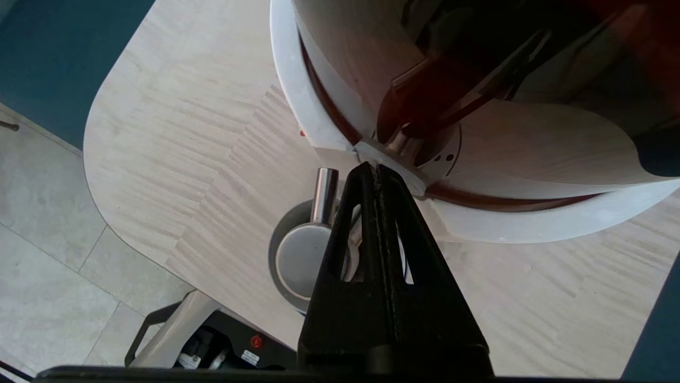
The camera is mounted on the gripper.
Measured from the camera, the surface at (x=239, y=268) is 38.7 cm away.
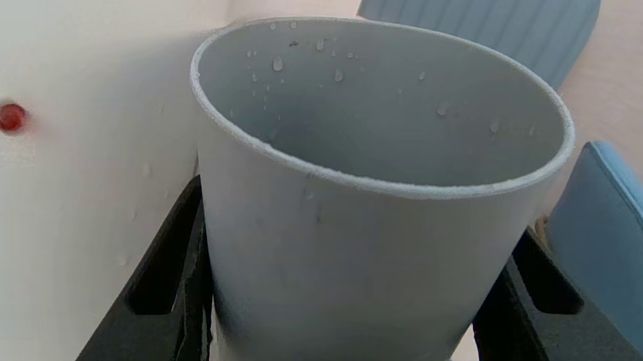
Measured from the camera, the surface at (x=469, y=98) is 11.1 cm away.
